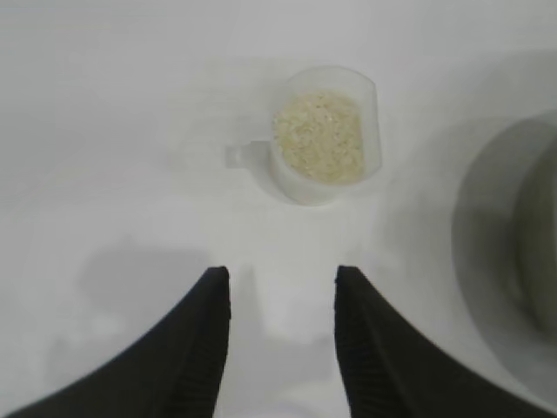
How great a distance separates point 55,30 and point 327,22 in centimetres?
19.7

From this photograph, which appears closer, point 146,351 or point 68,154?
point 146,351

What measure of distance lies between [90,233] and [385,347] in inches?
9.63

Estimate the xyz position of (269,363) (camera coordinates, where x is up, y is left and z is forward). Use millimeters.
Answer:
(-101, 9, 275)

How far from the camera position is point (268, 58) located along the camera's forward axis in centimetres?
33.2

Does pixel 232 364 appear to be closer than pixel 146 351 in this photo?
No

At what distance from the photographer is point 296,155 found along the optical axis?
26.1cm

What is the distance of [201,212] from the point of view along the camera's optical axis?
295mm

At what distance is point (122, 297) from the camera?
0.902 ft

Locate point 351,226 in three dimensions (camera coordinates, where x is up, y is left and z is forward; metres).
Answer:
(-0.020, -0.045, 0.303)

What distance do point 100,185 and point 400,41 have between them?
243 mm

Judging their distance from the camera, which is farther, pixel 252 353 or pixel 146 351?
pixel 252 353

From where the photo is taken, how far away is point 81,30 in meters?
0.322

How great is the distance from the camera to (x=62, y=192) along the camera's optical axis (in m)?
0.288

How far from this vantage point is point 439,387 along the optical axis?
0.069 meters

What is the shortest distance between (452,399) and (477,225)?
27.2 cm

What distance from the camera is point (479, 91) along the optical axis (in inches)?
13.50

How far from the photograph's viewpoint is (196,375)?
0.080 metres

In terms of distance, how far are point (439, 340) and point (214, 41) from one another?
0.851 ft

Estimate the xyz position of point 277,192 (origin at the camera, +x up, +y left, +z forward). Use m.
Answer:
(0.003, 0.005, 0.305)

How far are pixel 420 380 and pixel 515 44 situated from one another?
1.180ft
